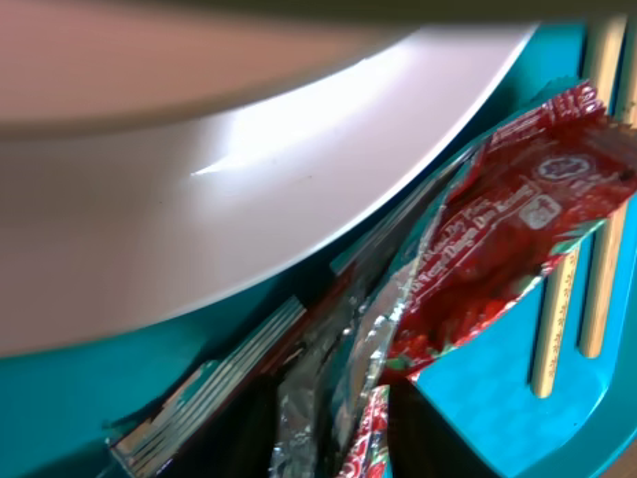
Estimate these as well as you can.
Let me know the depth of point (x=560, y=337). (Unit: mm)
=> 155mm
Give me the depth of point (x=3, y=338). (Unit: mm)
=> 66mm
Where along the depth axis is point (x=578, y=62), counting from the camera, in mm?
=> 111mm
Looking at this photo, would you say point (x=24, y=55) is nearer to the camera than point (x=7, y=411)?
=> yep
